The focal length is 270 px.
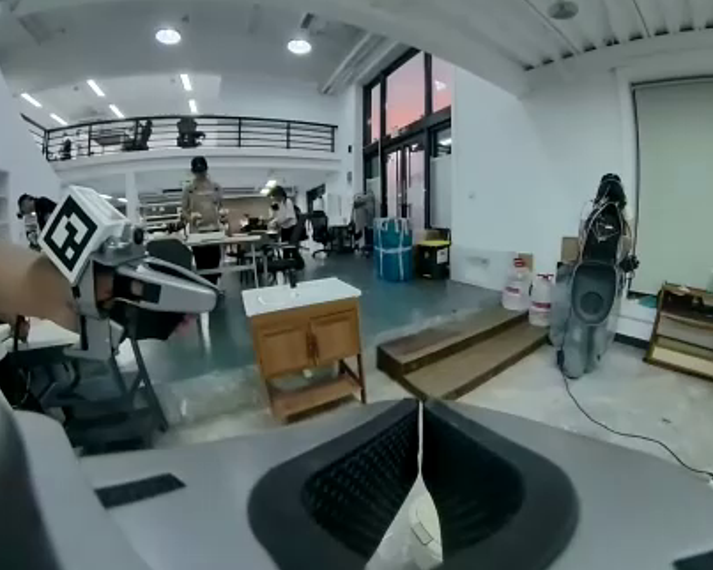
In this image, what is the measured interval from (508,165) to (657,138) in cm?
165.4

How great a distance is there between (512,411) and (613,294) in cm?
105.5

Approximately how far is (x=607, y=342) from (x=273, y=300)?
265.4 centimetres

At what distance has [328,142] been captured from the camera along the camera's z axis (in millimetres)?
7294

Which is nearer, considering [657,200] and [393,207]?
[657,200]

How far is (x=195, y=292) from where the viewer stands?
26.5 centimetres

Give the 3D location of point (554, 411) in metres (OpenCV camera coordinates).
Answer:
(1.157, 0.804, 1.267)

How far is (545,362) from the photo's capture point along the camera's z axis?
1790mm

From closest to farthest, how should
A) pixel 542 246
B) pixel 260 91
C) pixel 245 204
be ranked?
pixel 542 246
pixel 260 91
pixel 245 204

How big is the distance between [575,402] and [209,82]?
9182mm

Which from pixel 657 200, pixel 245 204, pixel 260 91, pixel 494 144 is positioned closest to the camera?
pixel 657 200

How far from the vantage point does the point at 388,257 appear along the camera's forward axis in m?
3.739

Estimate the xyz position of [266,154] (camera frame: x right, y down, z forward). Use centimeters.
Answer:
(-244.5, -329.6, 667.9)

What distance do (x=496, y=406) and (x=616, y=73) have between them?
3.161 meters

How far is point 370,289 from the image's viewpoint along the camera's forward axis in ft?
11.213

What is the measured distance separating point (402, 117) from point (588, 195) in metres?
4.324

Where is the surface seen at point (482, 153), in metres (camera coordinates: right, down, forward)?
(1.562, -1.735, 3.000)

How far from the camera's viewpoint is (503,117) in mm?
2606

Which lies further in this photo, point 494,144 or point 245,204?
point 245,204

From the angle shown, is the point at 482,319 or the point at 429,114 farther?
the point at 429,114

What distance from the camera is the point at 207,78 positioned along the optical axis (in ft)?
19.032

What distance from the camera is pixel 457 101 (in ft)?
10.579

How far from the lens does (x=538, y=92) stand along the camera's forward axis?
2.112m
